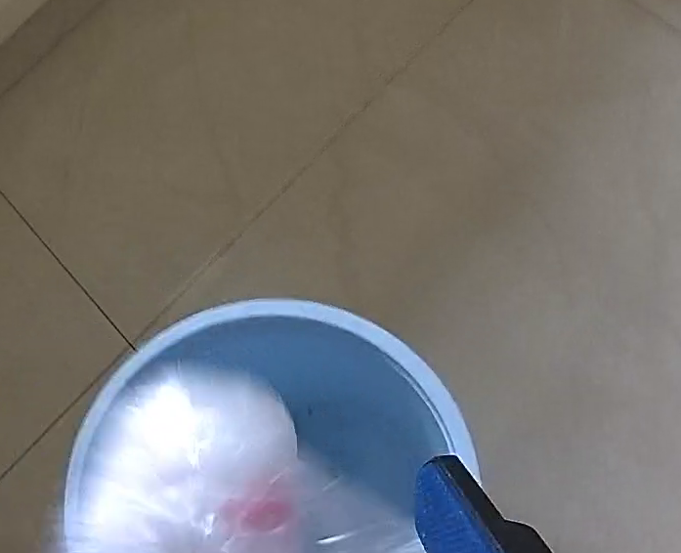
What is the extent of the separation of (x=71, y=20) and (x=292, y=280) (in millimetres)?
558

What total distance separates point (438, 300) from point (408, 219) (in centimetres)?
8.8

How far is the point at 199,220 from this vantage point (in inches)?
24.76

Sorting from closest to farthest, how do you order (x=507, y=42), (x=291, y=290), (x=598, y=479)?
1. (x=598, y=479)
2. (x=291, y=290)
3. (x=507, y=42)

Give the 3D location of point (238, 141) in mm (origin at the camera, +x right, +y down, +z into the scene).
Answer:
(-110, -152, 660)

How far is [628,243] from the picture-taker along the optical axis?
1.815ft

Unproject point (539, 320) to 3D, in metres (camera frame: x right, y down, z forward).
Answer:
(0.188, 0.039, 0.543)

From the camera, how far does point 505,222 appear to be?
58.3 centimetres

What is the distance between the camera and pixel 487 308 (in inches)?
21.82

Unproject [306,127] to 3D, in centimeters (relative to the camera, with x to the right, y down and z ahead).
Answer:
(-3.4, -16.4, 65.5)

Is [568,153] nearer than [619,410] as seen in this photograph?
No

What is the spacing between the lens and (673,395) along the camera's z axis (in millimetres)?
497

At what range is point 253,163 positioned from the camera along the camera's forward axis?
64.7cm

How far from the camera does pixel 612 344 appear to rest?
0.523 meters

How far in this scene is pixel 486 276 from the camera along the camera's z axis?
0.565 m

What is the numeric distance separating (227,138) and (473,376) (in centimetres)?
37.0

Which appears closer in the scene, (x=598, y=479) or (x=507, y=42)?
(x=598, y=479)

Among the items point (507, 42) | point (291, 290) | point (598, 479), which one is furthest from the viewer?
point (507, 42)

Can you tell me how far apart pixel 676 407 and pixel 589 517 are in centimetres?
12.8

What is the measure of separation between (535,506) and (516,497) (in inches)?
0.79

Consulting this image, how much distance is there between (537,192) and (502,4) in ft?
0.873

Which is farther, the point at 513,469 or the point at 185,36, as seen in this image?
the point at 185,36

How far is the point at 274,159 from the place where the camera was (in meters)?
0.646
